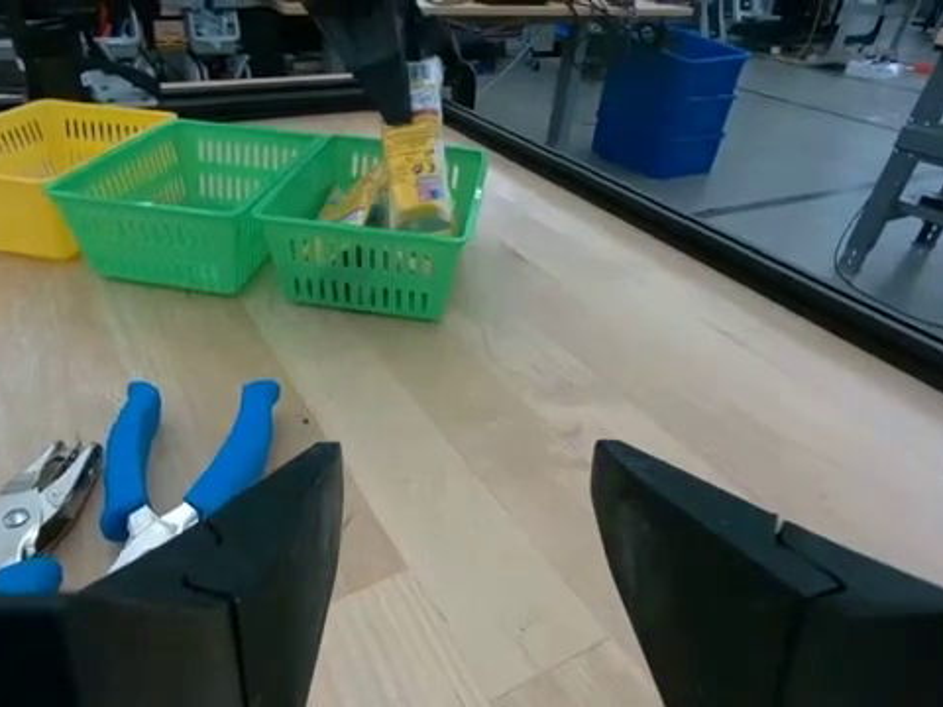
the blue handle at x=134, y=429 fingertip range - 17.9 centimetres.
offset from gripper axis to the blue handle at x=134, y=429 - Left 11.6 centimetres, down 5.6 centimetres.
